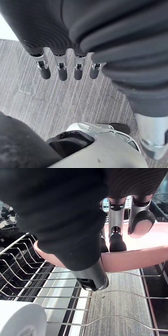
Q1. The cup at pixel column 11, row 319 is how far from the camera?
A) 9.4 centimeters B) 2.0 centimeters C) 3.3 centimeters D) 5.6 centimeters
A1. A

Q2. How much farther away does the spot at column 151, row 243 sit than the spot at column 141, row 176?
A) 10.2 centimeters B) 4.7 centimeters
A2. A

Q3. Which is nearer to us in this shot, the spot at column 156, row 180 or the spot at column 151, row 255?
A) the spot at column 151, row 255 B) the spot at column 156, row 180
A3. B

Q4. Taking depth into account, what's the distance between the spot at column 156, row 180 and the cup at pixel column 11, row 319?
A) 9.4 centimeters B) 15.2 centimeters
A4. B

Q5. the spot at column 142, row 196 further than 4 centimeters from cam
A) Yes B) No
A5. A

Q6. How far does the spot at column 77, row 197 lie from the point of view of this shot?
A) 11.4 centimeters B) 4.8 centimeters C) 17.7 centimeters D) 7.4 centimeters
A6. B

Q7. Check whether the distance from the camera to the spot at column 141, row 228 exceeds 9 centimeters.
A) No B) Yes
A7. B

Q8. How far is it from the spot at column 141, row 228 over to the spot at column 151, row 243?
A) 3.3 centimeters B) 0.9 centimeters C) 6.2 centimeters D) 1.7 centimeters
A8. C

